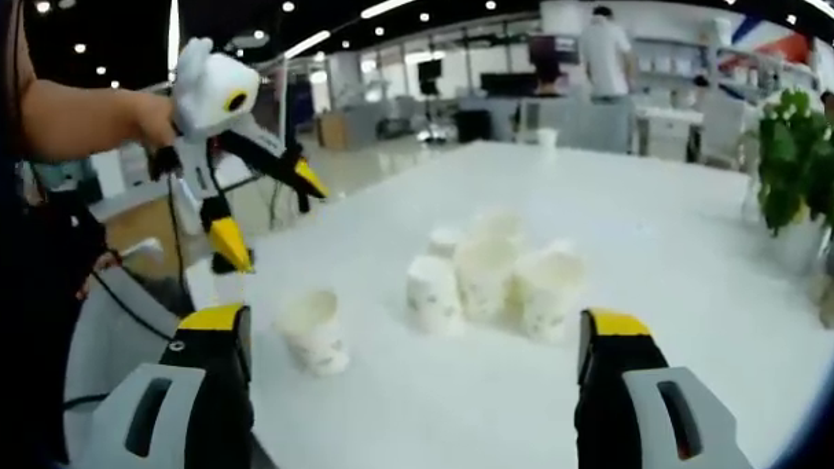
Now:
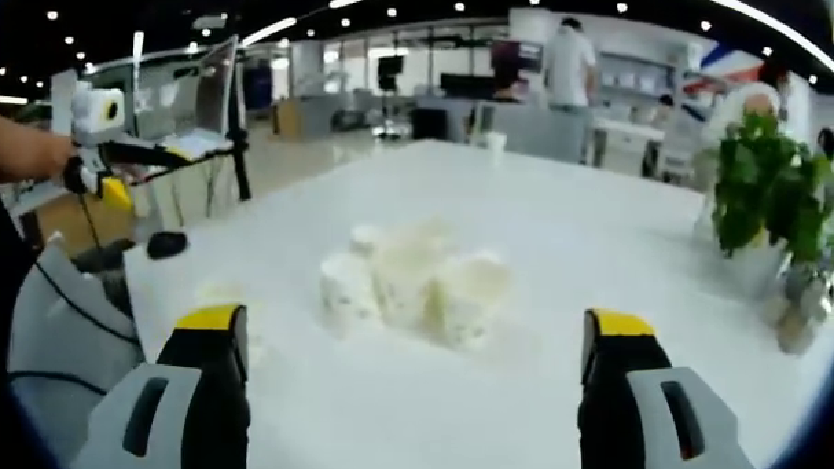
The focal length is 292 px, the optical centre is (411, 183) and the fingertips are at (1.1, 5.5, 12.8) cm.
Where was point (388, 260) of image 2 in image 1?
[468, 259]
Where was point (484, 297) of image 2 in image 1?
[562, 289]
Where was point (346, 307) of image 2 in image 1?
[433, 306]
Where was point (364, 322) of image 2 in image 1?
[450, 319]
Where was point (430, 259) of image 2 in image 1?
[508, 255]
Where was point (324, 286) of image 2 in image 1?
[411, 288]
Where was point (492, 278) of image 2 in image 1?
[569, 270]
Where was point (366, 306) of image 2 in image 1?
[451, 303]
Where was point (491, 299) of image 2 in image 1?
[569, 290]
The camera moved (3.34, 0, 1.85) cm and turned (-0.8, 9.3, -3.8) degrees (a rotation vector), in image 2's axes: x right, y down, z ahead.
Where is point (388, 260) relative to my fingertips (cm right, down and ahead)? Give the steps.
In image 1: (468, 259)
Lens distortion: too large to triangulate
Estimated depth: about 30.5 cm
Right of the camera: about -2.5 cm
Down from the camera: about 8.3 cm
From the fingertips = (right, down, depth) - fingertips = (-2.5, 8.3, 30.5) - (1.1, 5.5, 12.8) = (-3.6, 2.8, 17.7) cm
Between the fingers? no
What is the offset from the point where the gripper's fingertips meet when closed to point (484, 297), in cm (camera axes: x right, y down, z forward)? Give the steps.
In image 1: (562, 289)
Lens distortion: too large to triangulate
Estimated depth: about 25.1 cm
Right of the camera: about 6.8 cm
Down from the camera: about 10.7 cm
From the fingertips = (right, down, depth) - fingertips = (6.8, 10.7, 25.1) - (1.1, 5.5, 12.8) = (5.7, 5.2, 12.3) cm
Between the fingers? no
